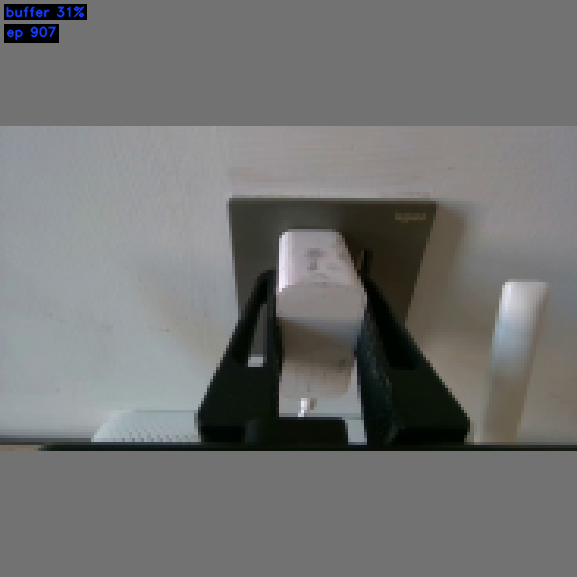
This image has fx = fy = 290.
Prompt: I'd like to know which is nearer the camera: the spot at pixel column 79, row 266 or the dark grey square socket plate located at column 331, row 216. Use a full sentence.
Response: It's the dark grey square socket plate located at column 331, row 216.

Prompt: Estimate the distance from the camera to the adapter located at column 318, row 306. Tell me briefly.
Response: Approximately 9.7cm.

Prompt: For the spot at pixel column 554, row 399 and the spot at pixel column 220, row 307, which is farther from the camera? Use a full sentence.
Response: The farther one is the spot at pixel column 554, row 399.

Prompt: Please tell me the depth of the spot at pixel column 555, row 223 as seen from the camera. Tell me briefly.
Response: 13.5cm, roughly.

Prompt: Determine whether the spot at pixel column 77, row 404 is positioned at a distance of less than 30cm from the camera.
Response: yes

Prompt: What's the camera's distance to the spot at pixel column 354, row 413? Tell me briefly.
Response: 20.0cm or so.

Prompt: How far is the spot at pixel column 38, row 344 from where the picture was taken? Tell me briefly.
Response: Looks like 18.4cm.

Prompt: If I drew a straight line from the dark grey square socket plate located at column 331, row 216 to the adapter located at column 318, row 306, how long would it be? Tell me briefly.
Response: approx 4.9cm

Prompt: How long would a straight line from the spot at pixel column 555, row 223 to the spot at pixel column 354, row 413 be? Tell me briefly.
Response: I'd say 15.4cm.

